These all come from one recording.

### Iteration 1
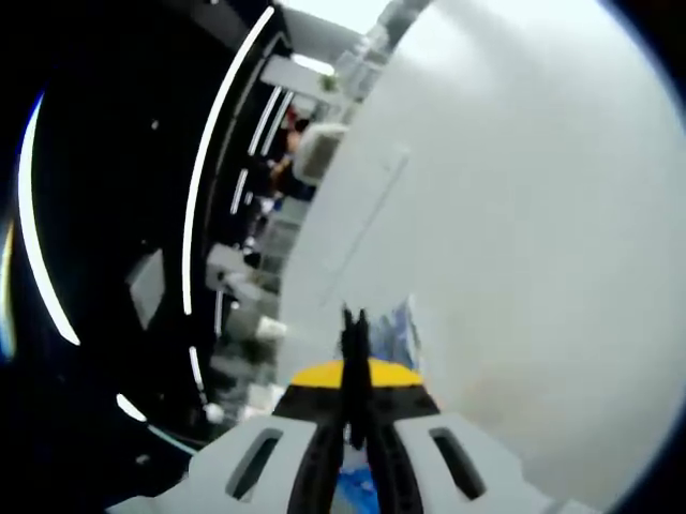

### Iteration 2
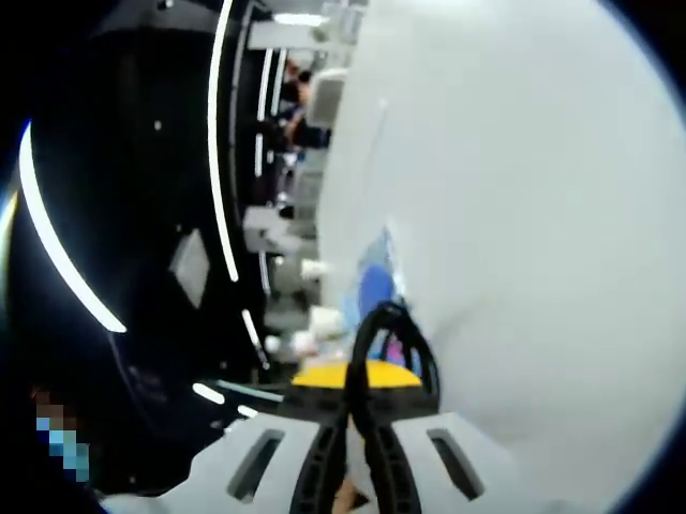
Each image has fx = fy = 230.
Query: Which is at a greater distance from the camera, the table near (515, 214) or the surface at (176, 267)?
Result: I'd go with the surface at (176, 267).
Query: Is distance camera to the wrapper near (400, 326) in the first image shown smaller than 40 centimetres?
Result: Yes
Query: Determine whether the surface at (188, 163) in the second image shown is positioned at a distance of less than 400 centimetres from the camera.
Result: Yes
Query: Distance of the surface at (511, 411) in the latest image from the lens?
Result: 9.2 centimetres or so.
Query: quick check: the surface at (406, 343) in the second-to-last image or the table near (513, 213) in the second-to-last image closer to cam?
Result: The table near (513, 213) in the second-to-last image, it seems.
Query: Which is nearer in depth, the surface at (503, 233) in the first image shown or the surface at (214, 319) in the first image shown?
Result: The surface at (503, 233) in the first image shown is nearer the lens.
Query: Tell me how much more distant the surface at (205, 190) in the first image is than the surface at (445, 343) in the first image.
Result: Around 373.5 centimetres deeper.
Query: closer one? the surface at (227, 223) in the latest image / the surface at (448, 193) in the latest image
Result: That's the surface at (448, 193) in the latest image.
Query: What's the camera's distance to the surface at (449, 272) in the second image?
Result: About 17.6 centimetres.
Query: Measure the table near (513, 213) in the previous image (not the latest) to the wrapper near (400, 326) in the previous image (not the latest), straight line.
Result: Approximately 12.1 centimetres.
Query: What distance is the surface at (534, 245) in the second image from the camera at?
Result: The surface at (534, 245) in the second image sits about 9.8 centimetres away.
